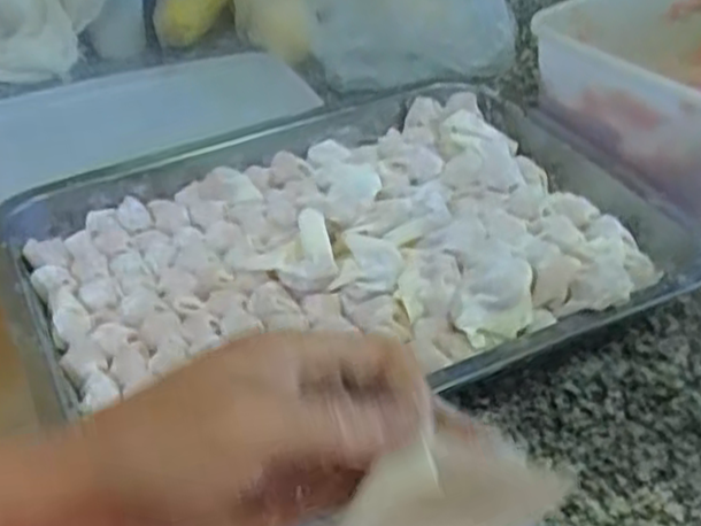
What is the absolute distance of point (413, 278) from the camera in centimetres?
44.9

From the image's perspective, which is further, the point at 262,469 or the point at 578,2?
the point at 578,2

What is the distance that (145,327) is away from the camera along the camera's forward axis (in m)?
0.44

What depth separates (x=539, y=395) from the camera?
445 mm

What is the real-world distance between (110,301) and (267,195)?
0.14 metres

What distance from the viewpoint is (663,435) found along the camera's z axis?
42.0 centimetres

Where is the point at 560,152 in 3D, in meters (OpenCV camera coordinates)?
(0.137, -0.073, 0.568)

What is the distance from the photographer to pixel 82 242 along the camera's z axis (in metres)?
0.51

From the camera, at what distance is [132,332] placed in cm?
43.7

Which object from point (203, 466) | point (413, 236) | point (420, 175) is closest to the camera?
point (203, 466)

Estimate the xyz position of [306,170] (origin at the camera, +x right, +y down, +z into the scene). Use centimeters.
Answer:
(-2.8, -5.9, 55.4)

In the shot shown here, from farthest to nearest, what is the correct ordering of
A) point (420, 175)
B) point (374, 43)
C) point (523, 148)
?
point (374, 43), point (523, 148), point (420, 175)

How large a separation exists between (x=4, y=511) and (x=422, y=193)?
0.987ft

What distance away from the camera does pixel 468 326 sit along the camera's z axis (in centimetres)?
41.9

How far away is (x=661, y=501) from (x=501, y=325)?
0.11 m

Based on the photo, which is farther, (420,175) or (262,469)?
(420,175)

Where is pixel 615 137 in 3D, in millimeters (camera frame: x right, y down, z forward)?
(172, -82, 564)

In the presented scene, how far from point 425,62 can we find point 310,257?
0.34 meters

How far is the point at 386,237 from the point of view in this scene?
474 millimetres

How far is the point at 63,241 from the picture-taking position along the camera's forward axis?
50.7cm

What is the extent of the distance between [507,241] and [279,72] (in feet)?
1.13

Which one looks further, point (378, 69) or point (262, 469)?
point (378, 69)

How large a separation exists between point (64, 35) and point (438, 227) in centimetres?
46.4
